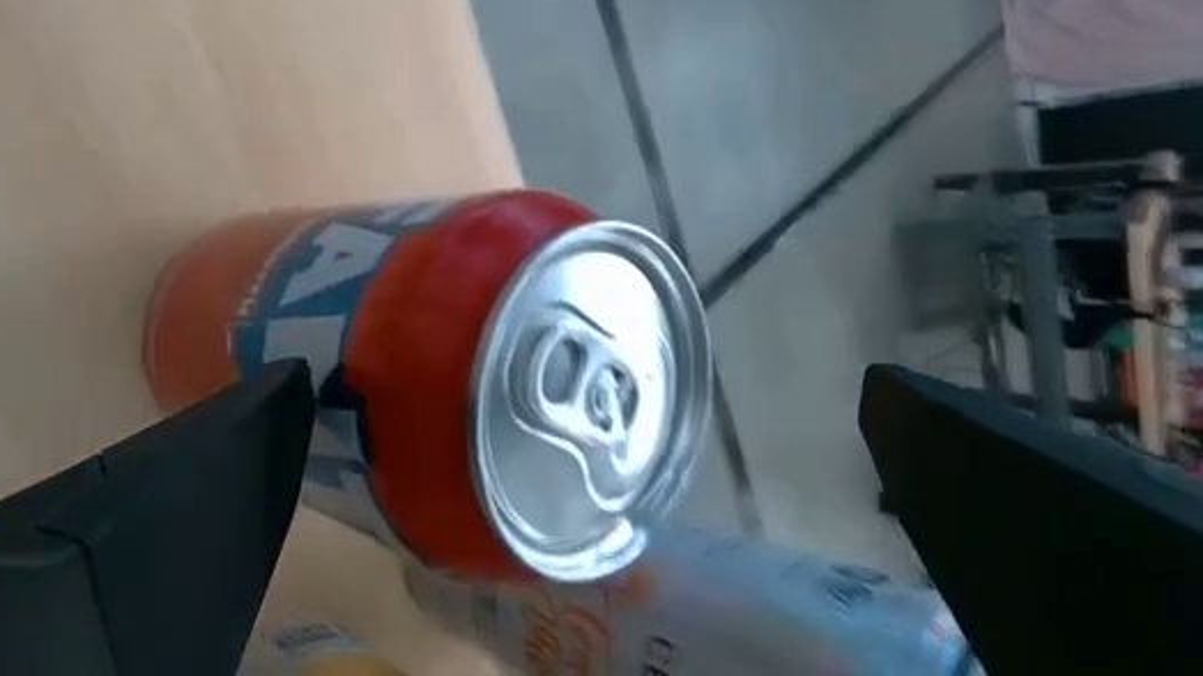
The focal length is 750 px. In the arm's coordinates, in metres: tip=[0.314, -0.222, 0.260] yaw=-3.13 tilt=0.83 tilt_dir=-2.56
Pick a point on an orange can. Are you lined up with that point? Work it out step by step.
Orange can: pixel (454, 389)
Going straight down, the gripper lands at: (593, 386)
Offset right in the picture ≈ -0.023 m
Offset up in the picture ≈ 0.000 m
Picture right, in the arm's axes = (cos(yaw), sin(yaw)) = (cos(-3.13), sin(-3.13)) = (-1.000, -0.012)
Picture up, in the arm's axes = (-sin(yaw), cos(yaw)) = (0.012, -1.000)
Move = offset right * picture right + offset up * picture up = -0.023 * (-1.000, -0.012) + 0.000 * (0.012, -1.000) = (0.023, 0.000) m
New position = tip + move = (0.314, -0.222) + (0.023, 0.000) = (0.337, -0.222) m
Distance to move = sqrt(0.023^2 + 0.000^2) = 0.023 m
Lined up (within 0.02 m)? 0.023 >= 0.02, so no
